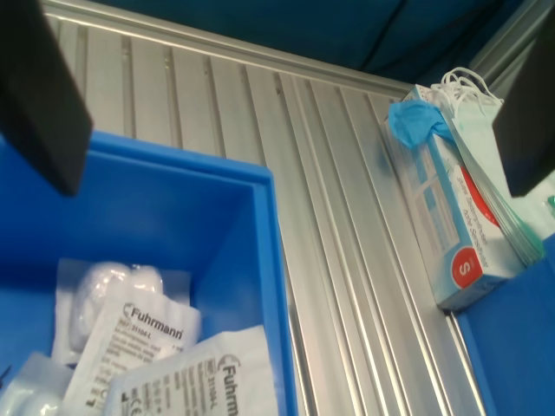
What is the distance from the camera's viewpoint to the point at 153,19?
1.778 feet

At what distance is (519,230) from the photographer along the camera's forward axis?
466mm

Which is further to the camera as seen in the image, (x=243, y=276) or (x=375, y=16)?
(x=375, y=16)

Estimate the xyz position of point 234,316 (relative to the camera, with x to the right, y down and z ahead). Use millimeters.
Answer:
(-24, 64, 295)

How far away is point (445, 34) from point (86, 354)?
1.994 ft

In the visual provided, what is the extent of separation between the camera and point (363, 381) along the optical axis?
1.319ft

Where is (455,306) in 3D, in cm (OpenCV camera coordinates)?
(16.0, 9.4, 48.0)

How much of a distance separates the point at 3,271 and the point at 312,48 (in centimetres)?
47.4

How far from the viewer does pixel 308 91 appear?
23.24 inches

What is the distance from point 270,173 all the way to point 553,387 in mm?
272

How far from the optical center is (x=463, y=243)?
0.463m

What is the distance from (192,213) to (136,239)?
44 mm

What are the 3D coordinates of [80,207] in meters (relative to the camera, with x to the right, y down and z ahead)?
(-0.112, 0.003, 0.301)

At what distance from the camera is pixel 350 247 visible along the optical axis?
1.571 ft

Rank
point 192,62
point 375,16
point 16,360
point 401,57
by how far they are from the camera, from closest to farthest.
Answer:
point 16,360, point 192,62, point 375,16, point 401,57

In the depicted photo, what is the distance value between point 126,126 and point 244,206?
0.617 feet

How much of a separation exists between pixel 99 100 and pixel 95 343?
23.9 centimetres

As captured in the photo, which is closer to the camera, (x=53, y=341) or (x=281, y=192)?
(x=53, y=341)

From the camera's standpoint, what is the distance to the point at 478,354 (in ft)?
1.516

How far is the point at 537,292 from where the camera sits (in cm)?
41.9

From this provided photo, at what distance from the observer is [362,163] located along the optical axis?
55.6cm

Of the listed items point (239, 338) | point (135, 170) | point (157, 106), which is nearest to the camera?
point (239, 338)
